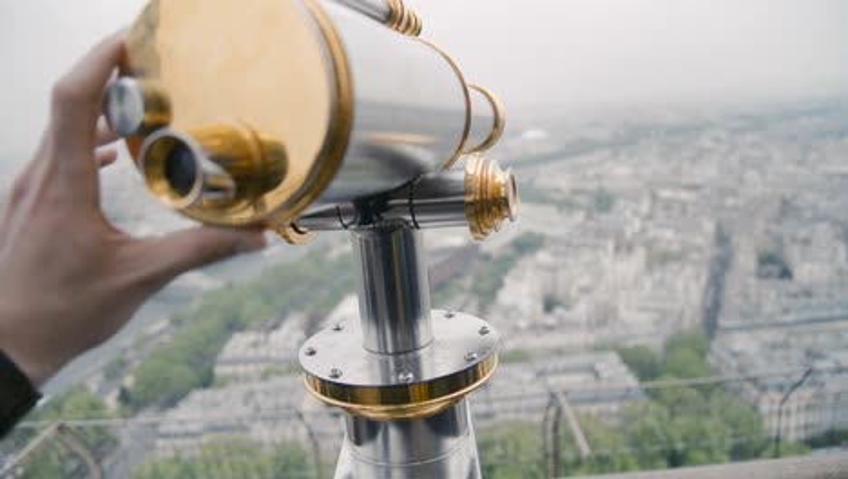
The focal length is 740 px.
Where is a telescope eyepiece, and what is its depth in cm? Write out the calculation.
Position in the image: (211, 166)
Edges: (140, 166), (285, 166)
Size in pixels = 285 - 140 = 145 px
Actual size ≈ 7.5 cm
Depth = focal length * actual size / size in pixels = 740 * 7.5 / 145 = 38.3 cm
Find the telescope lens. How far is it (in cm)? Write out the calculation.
Position in the image: (180, 169)
Edges: (178, 144), (183, 195)
Size in pixels = sqrt((183 - 178)^2 + (195 - 144)^2) = 51 px
Actual size ≈ 2.7 cm
Depth = focal length * actual size / size in pixels = 740 * 2.7 / 51 = 39.2 cm
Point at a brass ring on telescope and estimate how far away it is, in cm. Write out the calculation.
Position in the image: (403, 394)
Edges: (312, 394), (493, 372)
Size in pixels = sqrt((493 - 312)^2 + (394 - 372)^2) = 182 px
Actual size ≈ 15.8 cm
Depth = focal length * actual size / size in pixels = 740 * 15.8 / 182 = 64.2 cm
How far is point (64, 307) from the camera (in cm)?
42.8
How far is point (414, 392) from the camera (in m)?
0.638
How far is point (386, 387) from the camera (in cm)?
63.7
